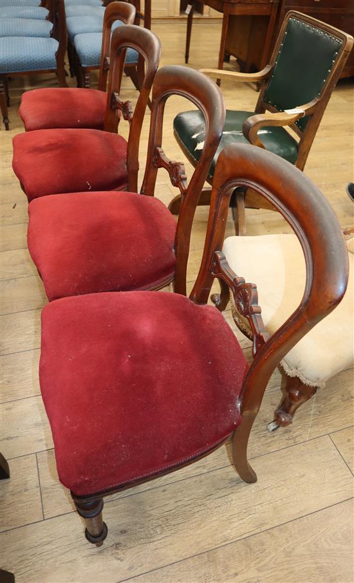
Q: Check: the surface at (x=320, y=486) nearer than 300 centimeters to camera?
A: yes
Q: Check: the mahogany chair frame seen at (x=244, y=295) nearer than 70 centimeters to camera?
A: no
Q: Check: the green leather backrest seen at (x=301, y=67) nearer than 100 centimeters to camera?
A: no
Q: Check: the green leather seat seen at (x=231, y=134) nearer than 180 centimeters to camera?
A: no
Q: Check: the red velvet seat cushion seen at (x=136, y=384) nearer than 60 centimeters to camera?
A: no
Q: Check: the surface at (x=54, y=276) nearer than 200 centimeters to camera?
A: yes
